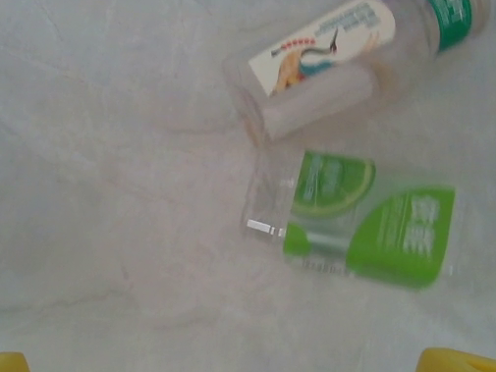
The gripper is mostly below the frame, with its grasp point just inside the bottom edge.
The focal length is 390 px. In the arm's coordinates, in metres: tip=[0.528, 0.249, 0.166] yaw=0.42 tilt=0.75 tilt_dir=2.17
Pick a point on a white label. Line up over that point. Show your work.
White label: at (328, 43)
Where the gripper would land: (260, 350)
Error right in the picture ≈ 0.046 m
Error up in the picture ≈ 0.156 m
Picture right, in the arm's axes = (cos(yaw), sin(yaw)) = (cos(0.42), sin(0.42)) = (0.913, 0.408)
Picture up, in the arm's axes = (-sin(yaw), cos(yaw)) = (-0.408, 0.913)
Move = error right · picture right + error up · picture up = 0.046 · (0.913, 0.408) + 0.156 · (-0.408, 0.913) = (-0.022, 0.161) m
New position = tip + move = (0.528, 0.249) + (-0.022, 0.161) = (0.506, 0.410) m
Length of the move = √((-0.022)² + 0.161²) = 0.162 m
Lined up before moving (within 0.02 m)? 0.162 ≥ 0.02, so no
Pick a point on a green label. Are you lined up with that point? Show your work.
Green label: at (368, 233)
Where the gripper would land: (260, 350)
Error right in the picture ≈ 0.056 m
Error up in the picture ≈ 0.054 m
Picture right, in the arm's axes = (cos(yaw), sin(yaw)) = (cos(0.42), sin(0.42)) = (0.913, 0.408)
Picture up, in the arm's axes = (-sin(yaw), cos(yaw)) = (-0.408, 0.913)
Move = error right · picture right + error up · picture up = 0.056 · (0.913, 0.408) + 0.054 · (-0.408, 0.913) = (0.029, 0.072) m
New position = tip + move = (0.528, 0.249) + (0.029, 0.072) = (0.557, 0.321) m
Length of the move = √(0.029² + 0.072²) = 0.078 m
Lined up (within 0.02 m)? 0.078 ≥ 0.02, so no
